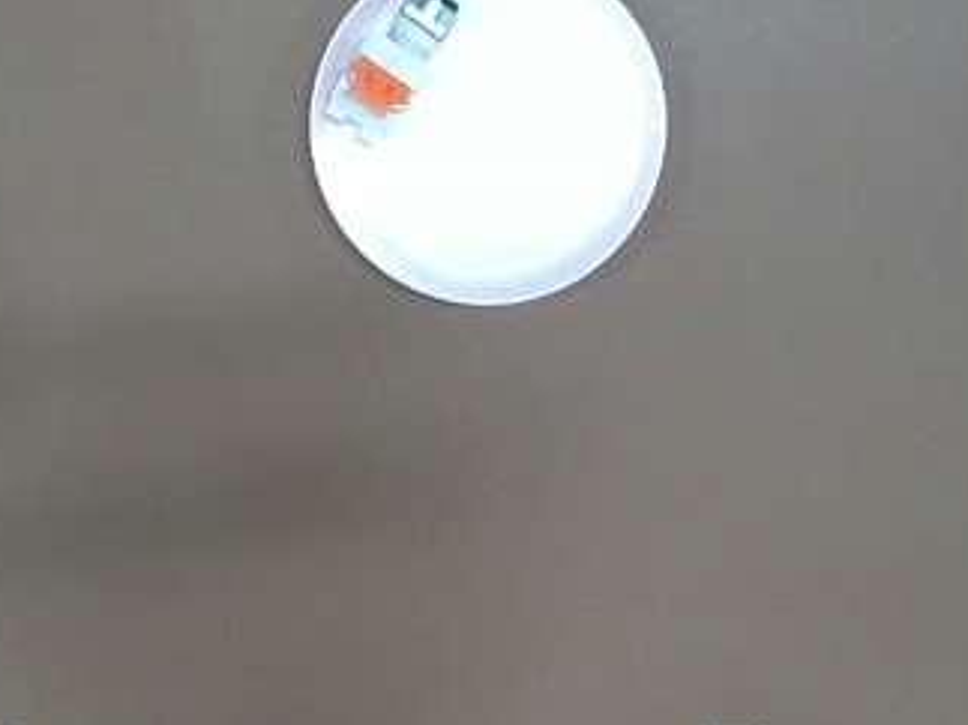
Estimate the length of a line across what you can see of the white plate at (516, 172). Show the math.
Actual span ≈ 18.3 cm
Opposite edges: (310, 124), (663, 124)
Span in pixels = 663 - 310 = 353 px
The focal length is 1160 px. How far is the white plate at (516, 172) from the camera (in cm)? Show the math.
Depth = focal length * actual span / span in pixels = 1160 * 18.3 / 353 = 60.1 cm
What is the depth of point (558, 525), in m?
0.65
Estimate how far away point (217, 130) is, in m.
0.62
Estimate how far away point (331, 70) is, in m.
0.60
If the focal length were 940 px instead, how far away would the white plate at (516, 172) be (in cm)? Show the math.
Depth = focal length * actual span / span in pixels = 940 * 18.3 / 353 = 48.7 cm
